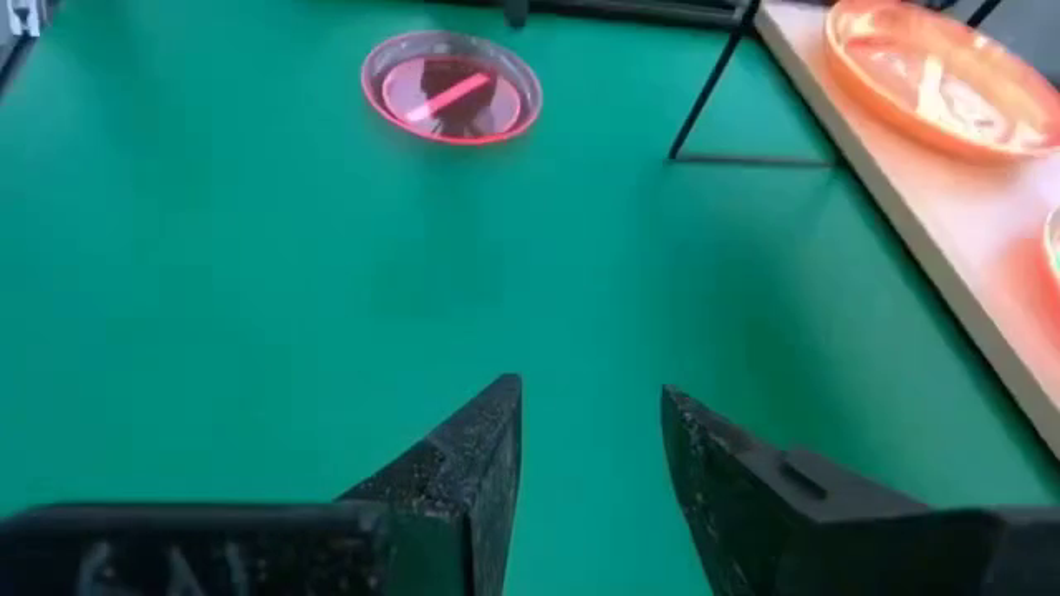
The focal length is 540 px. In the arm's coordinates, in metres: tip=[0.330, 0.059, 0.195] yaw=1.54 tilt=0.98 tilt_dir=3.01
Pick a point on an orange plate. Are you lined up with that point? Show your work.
Orange plate: pixel (921, 68)
Going straight down, the gripper lands at: (494, 560)
Offset right in the image ≈ 0.241 m
Offset up in the image ≈ 0.262 m
Image right, in the arm's axes = (cos(yaw), sin(yaw)) = (cos(1.54), sin(1.54)) = (0.031, 1.000)
Image up, in the arm's axes = (-sin(yaw), cos(yaw)) = (-1.000, 0.031)
Move = offset right × image right + offset up × image up = 0.241 × (0.031, 1.000) + 0.262 × (-1.000, 0.031) = (-0.255, 0.249) m
Target = tip + move = (0.330, 0.059) + (-0.255, 0.249) = (0.075, 0.308) m
Distance to move = √((-0.255)² + 0.249²) = 0.356 m
Lined up (within 0.02 m)? 0.356 ≥ 0.02, so no
